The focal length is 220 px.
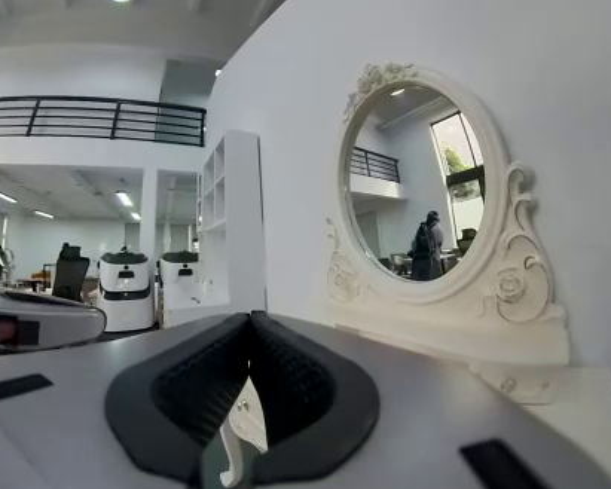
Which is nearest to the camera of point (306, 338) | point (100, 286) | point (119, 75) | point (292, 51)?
point (306, 338)

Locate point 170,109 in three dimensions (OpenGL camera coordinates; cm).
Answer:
(-213.5, 217.4, -277.1)

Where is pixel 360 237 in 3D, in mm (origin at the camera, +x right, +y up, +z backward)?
(184, 23, -768)

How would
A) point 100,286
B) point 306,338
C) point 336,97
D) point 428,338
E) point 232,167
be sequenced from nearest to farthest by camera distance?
point 306,338
point 428,338
point 336,97
point 232,167
point 100,286

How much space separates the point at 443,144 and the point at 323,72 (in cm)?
60.1

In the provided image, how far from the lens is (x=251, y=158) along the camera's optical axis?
1394 millimetres

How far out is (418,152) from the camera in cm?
58.4

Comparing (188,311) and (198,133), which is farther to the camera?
(198,133)

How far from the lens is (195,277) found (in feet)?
7.61

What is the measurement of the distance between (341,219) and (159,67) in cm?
454.2

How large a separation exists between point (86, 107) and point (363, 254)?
4238 millimetres

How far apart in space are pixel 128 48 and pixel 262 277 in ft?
15.26

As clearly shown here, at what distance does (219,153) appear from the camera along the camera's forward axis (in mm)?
1454

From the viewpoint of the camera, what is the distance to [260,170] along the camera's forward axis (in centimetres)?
140.7

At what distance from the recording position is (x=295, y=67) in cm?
95.5

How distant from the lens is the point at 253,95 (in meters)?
1.44

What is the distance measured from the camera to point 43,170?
1.88 meters

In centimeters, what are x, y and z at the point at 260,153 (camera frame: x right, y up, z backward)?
(-28.2, 59.8, -138.5)

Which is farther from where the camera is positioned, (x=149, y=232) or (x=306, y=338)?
(x=149, y=232)

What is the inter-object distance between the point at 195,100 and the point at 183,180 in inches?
70.93

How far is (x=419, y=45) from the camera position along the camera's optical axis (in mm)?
455

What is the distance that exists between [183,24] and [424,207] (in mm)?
5027

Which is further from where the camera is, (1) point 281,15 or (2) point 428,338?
(1) point 281,15
